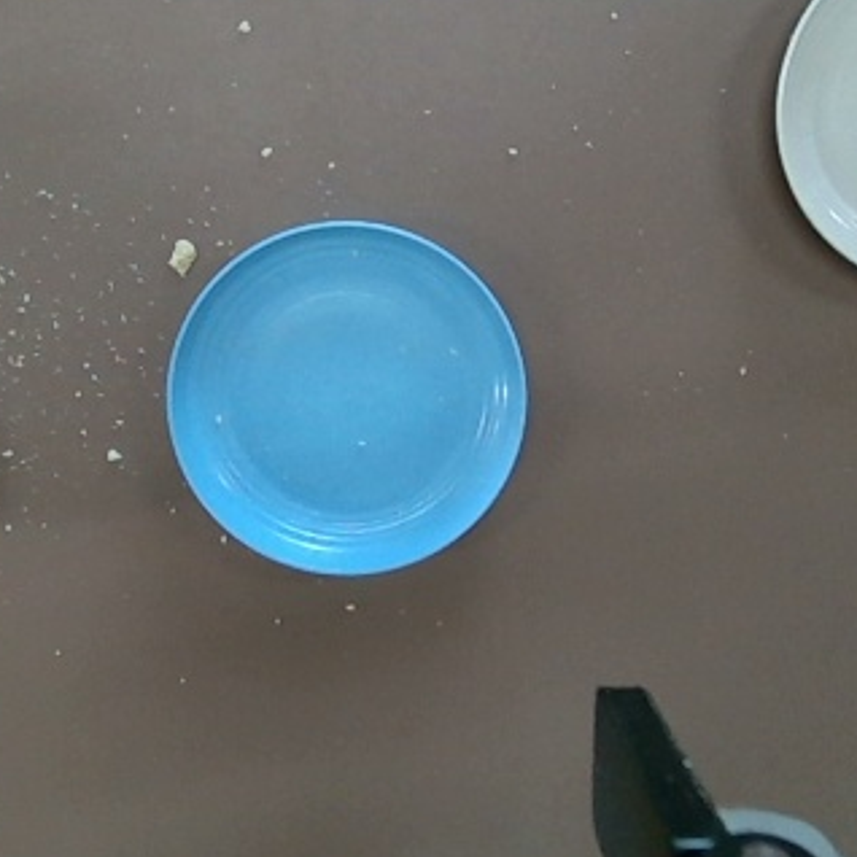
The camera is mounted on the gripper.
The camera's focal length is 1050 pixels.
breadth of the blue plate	195 millimeters
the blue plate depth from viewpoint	590 millimeters
